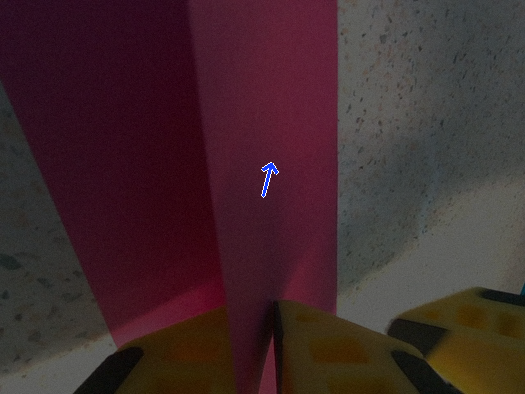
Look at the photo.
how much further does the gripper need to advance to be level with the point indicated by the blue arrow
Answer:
Approx. 1.4 centimetres.
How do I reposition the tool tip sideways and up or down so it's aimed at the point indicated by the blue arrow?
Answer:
Just 0.1 centimetres right and 4.1 centimetres up.
